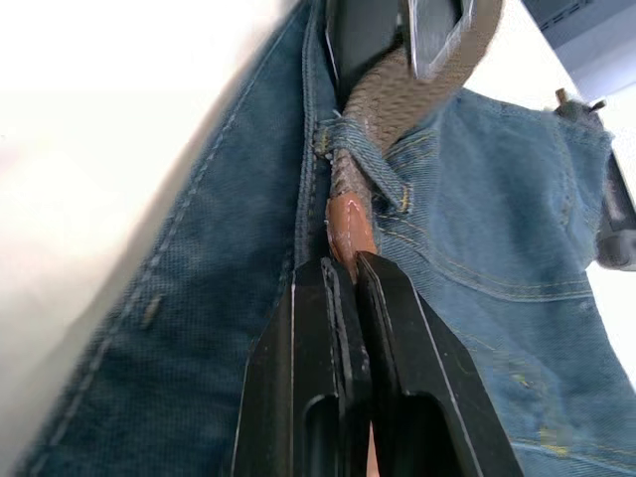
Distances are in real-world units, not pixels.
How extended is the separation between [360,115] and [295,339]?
8.7 cm

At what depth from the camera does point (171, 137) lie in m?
0.118

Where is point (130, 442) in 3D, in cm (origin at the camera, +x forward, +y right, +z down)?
(8.1, -4.0, 4.3)

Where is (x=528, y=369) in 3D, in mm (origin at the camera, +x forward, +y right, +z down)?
(183, 100, 63)

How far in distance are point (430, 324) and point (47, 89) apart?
11.4cm

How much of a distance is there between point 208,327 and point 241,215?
0.110 feet

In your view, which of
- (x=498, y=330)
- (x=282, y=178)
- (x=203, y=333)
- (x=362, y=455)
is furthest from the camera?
(x=498, y=330)

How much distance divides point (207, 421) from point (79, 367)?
0.101ft

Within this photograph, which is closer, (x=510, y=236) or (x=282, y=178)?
(x=282, y=178)

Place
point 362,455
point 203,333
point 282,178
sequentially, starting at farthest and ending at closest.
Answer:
1. point 282,178
2. point 203,333
3. point 362,455

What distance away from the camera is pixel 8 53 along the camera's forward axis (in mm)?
100

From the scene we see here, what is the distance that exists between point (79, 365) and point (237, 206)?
0.055 metres

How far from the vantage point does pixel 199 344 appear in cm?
9.4

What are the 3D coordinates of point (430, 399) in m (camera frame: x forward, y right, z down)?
(0.056, 0.016, 0.024)

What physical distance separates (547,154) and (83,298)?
27.7 cm

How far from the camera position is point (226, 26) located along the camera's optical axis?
14.7 cm

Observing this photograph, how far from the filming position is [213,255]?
10.4cm

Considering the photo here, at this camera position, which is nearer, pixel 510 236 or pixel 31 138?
pixel 31 138

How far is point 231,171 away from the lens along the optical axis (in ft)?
0.389

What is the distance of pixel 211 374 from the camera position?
91 millimetres

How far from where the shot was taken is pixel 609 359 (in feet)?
0.665

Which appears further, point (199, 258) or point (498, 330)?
point (498, 330)

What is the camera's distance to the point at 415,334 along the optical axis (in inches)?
2.50
